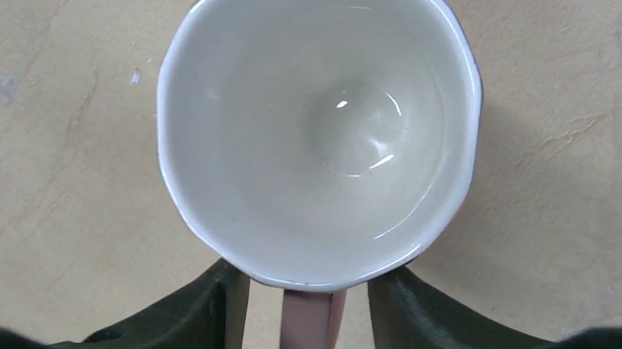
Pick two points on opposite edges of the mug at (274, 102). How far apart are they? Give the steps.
Physical size ≈ 8.2 cm
Opposite edges: (182, 23), (432, 239)
Size in the image = sqrt((432 - 182)^2 + (239 - 23)^2) = 330 px
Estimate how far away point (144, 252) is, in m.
0.249
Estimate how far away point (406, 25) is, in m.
0.111
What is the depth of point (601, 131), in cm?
19.1
